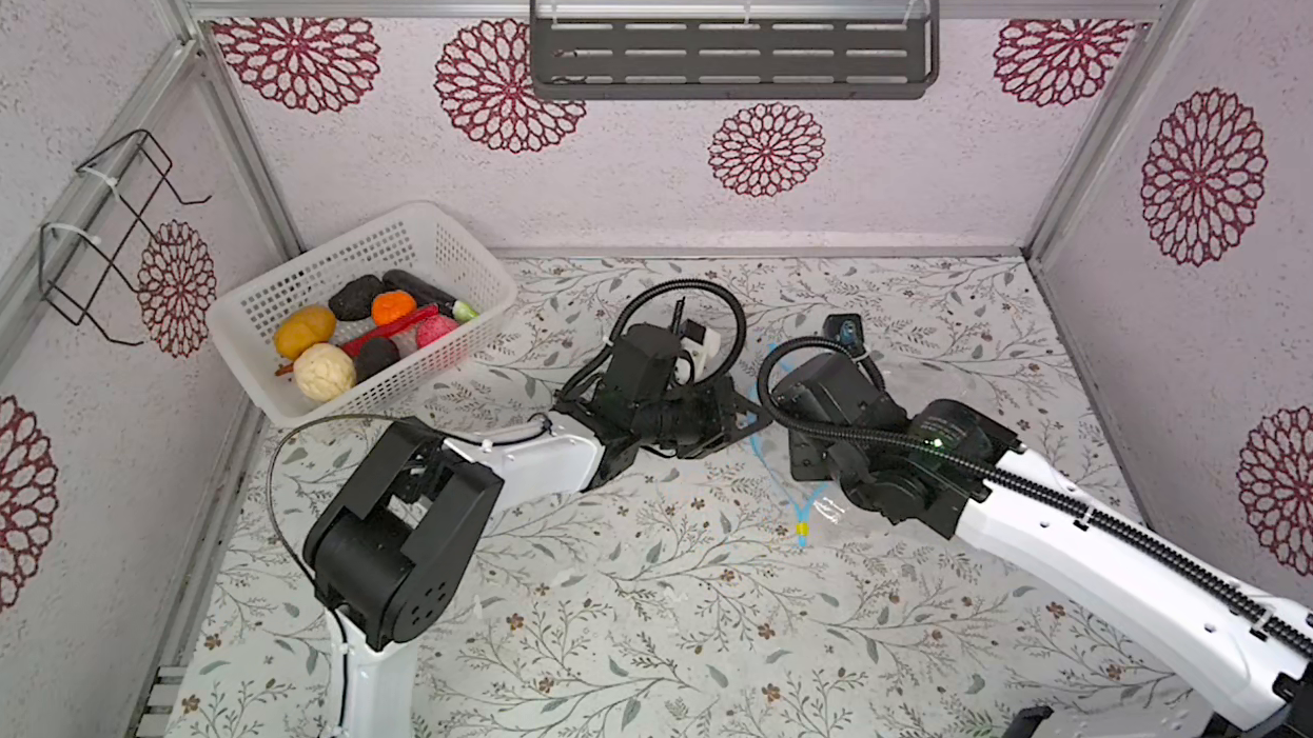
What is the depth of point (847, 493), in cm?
59.3
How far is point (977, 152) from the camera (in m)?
1.151
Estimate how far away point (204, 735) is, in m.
0.799
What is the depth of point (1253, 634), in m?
0.422
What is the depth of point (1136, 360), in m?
1.102
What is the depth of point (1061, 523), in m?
0.478
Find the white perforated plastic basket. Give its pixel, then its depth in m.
(243, 316), 1.060 m
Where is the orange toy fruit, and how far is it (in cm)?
(394, 306), 110.5 cm
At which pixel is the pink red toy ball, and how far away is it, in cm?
(433, 330), 105.4 cm
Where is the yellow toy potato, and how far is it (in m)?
(307, 324), 1.074 m
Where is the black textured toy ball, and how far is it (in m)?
(352, 302), 1.106 m
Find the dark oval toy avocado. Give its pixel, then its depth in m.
(376, 354), 1.042 m
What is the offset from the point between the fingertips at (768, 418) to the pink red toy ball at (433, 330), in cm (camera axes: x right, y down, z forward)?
-42.3, -10.1, 16.1
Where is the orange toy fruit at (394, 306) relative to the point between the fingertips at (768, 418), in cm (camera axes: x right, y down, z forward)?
-49.1, -13.3, 21.2
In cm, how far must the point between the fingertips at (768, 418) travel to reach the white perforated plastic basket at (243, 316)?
71.1
